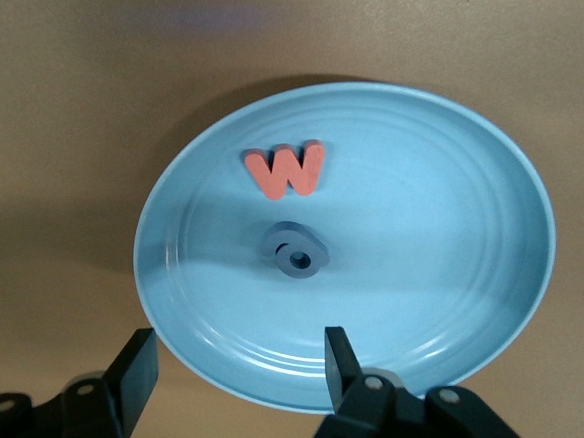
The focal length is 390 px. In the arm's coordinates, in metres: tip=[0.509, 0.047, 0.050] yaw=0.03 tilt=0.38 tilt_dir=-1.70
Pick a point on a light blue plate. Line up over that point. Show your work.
Light blue plate: at (424, 289)
Where the gripper would land: (250, 265)
Error right in the picture ≈ 0.096 m
Error up in the picture ≈ -0.015 m
Picture right, in the arm's axes = (cos(yaw), sin(yaw)) = (cos(0.03), sin(0.03)) = (1.000, 0.030)
Picture up, in the arm's axes = (-sin(yaw), cos(yaw)) = (-0.030, 1.000)
Move = error right * picture right + error up * picture up = 0.096 * (1.000, 0.030) + (-0.015) * (-0.030, 1.000) = (0.096, -0.012) m
Target = tip + move = (0.509, 0.047) + (0.096, -0.012) = (0.605, 0.035) m
Distance to move = sqrt(0.096^2 + (-0.012)^2) = 0.097 m
Lined up already (within 0.02 m)? 0.097 >= 0.02, so no
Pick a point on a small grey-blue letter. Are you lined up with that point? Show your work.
Small grey-blue letter: at (296, 252)
Where the gripper would land: (250, 265)
Error right in the picture ≈ 0.024 m
Error up in the picture ≈ 0.010 m
Picture right, in the arm's axes = (cos(yaw), sin(yaw)) = (cos(0.03), sin(0.03)) = (1.000, 0.030)
Picture up, in the arm's axes = (-sin(yaw), cos(yaw)) = (-0.030, 1.000)
Move = error right * picture right + error up * picture up = 0.024 * (1.000, 0.030) + 0.010 * (-0.030, 1.000) = (0.024, 0.011) m
Target = tip + move = (0.509, 0.047) + (0.024, 0.011) = (0.533, 0.058) m
Distance to move = sqrt(0.024^2 + 0.011^2) = 0.026 m
Lined up (within 0.02 m)? 0.026 >= 0.02, so no
